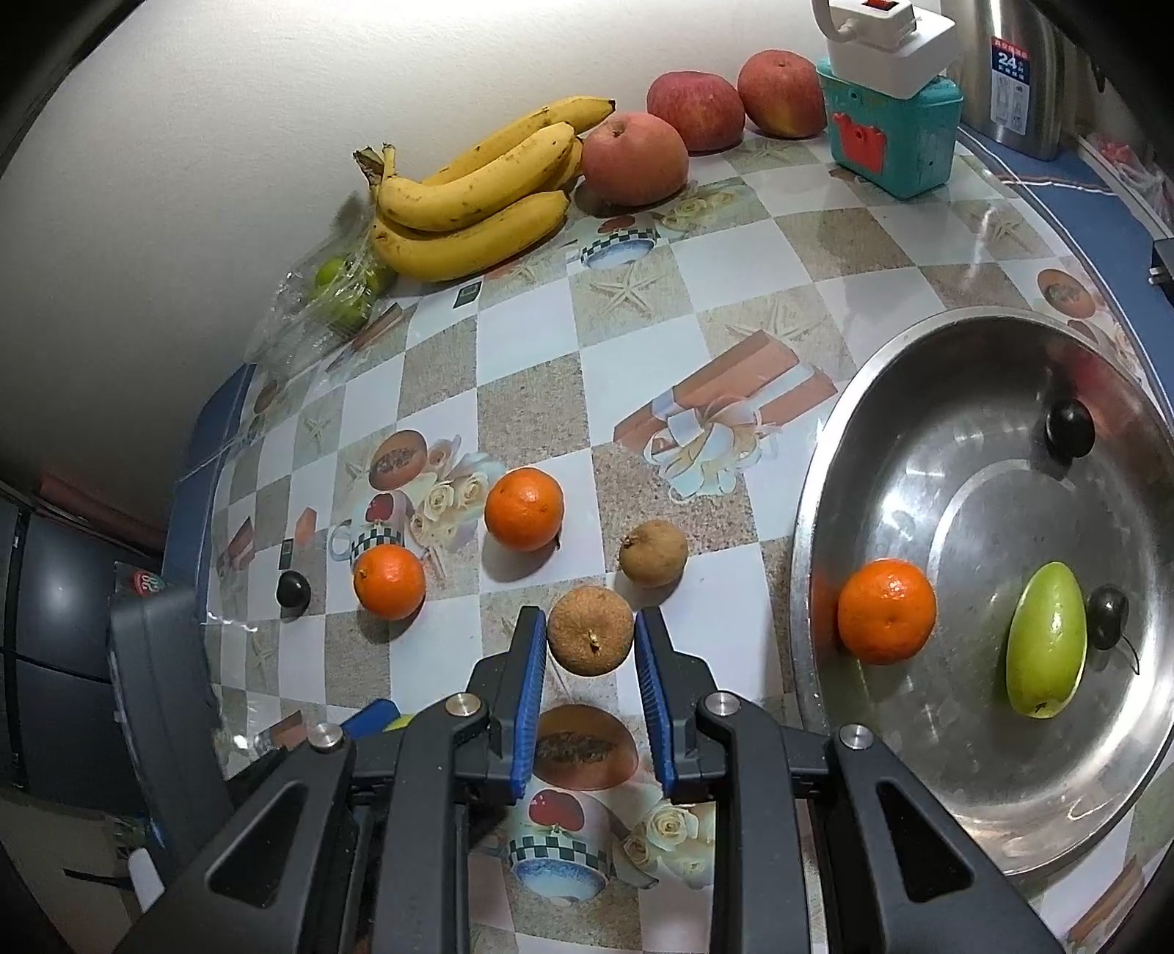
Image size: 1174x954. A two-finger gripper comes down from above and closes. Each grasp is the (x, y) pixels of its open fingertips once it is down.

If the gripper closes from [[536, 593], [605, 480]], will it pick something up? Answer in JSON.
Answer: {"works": false, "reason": "slips"}

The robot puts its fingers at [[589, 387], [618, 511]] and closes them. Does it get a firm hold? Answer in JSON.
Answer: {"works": false, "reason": "misses"}

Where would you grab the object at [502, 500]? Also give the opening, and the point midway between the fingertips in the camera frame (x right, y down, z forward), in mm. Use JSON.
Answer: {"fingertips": [[507, 573], [569, 463]], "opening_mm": 58, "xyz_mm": [-21, 6, 205]}

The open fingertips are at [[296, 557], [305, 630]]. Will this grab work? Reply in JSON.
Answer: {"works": true}

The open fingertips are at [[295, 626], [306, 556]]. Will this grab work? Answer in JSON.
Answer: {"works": true}

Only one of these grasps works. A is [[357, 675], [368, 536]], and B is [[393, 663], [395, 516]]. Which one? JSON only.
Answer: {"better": "B", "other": "misses"}

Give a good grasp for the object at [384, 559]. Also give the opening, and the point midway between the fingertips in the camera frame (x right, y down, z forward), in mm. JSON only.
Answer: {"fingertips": [[392, 639], [413, 531]], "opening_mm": 60, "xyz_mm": [-98, 43, 226]}

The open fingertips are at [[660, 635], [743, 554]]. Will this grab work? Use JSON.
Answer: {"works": false, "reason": "misses"}

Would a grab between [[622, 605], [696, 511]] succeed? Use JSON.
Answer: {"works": true}

